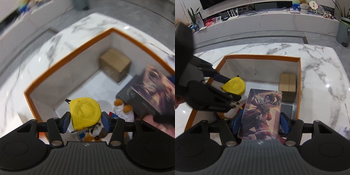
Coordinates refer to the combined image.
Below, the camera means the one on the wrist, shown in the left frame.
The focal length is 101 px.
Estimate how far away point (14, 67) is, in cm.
96.2
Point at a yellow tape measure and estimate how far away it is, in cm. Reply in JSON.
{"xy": [85, 111], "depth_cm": 13.8}
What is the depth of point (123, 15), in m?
1.064
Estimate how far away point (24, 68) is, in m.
0.316
